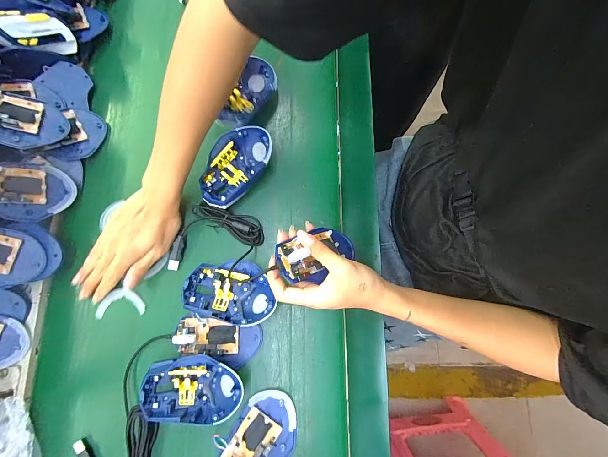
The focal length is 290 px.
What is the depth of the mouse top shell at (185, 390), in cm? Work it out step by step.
Opposite edges: (139, 391), (243, 391)
Actual size ≈ 12.5 cm
Apparent size = 243 - 139 = 104 px
Depth = focal length * actual size / apparent size = 290 * 12.5 / 104 = 34.9 cm
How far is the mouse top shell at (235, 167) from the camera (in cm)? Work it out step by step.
Opposite edges: (259, 126), (211, 206)
Actual size ≈ 13.1 cm
Apparent size = sqrt((259 - 211)^2 + (206 - 126)^2) = 93 px
Depth = focal length * actual size / apparent size = 290 * 13.1 / 93 = 40.8 cm
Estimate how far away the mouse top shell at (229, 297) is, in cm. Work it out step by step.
Opposite edges: (182, 300), (276, 300)
Actual size ≈ 11.9 cm
Apparent size = 276 - 182 = 94 px
Depth = focal length * actual size / apparent size = 290 * 11.9 / 94 = 36.7 cm
